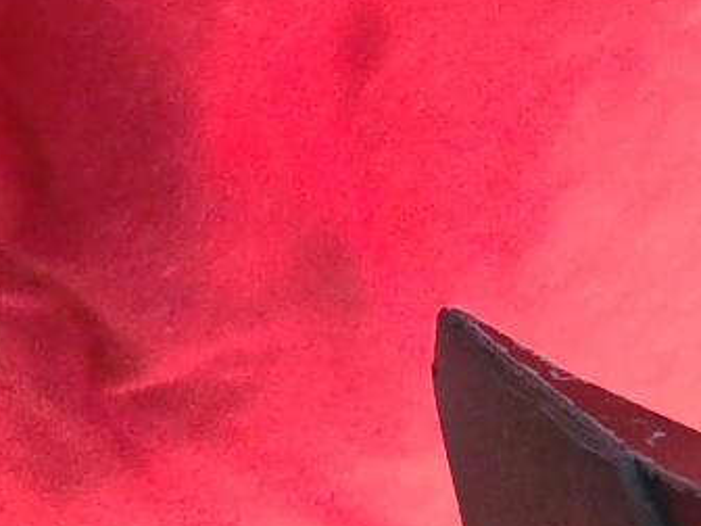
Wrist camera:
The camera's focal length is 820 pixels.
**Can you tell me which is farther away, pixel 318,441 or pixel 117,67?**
pixel 318,441

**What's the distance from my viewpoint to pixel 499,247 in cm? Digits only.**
19.1

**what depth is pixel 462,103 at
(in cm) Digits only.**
16.5

